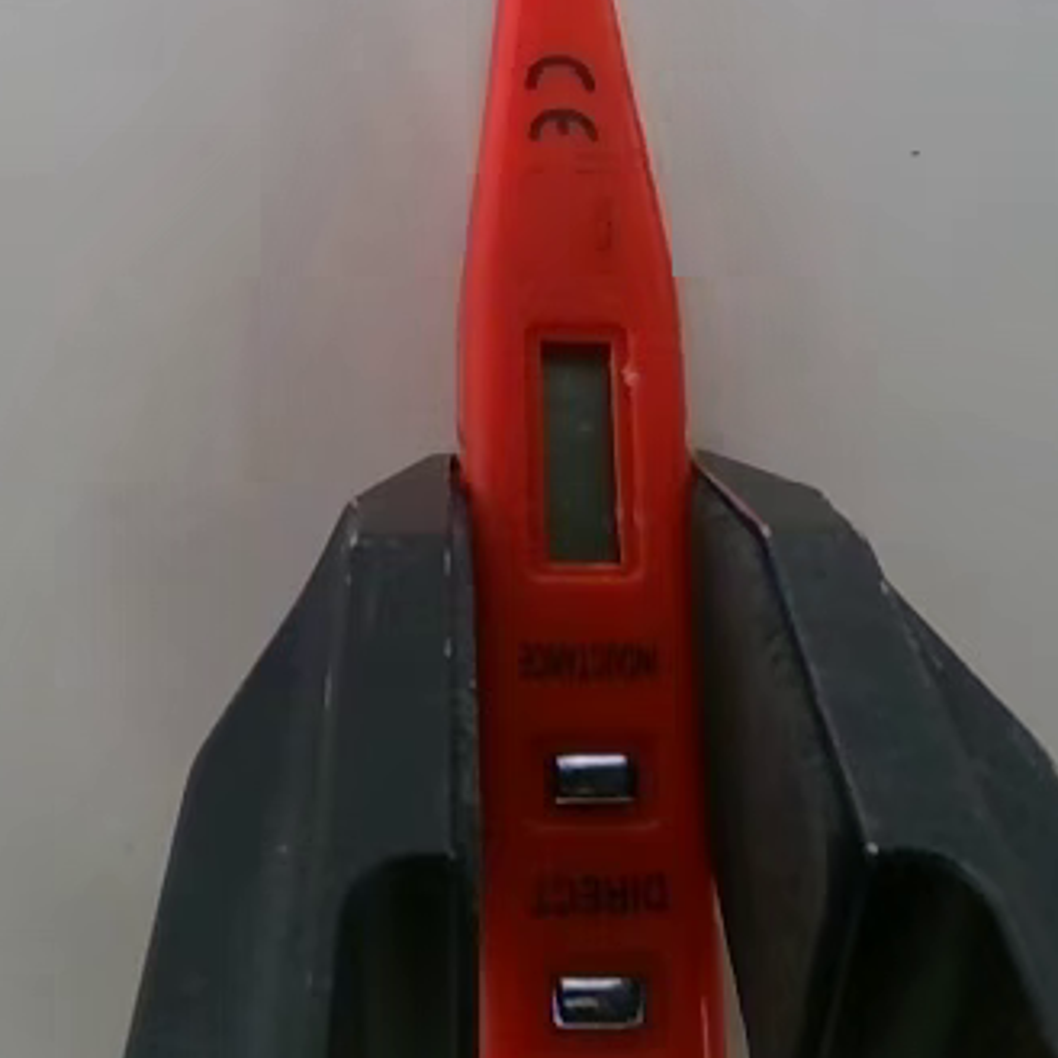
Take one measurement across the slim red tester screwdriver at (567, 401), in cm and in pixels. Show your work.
Physical size ≈ 1.6 cm
Opposite edges: (462, 405), (684, 398)
Size in the image = √((684 − 462)² + (405 − 398)²) = 222 px
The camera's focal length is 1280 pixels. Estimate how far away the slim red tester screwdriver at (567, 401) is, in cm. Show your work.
Depth = focal length × physical size / size in the image = 1280 × 1.6 / 222 = 9.2 cm
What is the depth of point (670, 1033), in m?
0.08
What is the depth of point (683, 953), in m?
0.08
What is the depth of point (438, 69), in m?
0.11
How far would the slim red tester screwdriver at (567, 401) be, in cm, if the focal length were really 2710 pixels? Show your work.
Depth = focal length × physical size / size in the image = 2710 × 1.6 / 222 = 19.5 cm
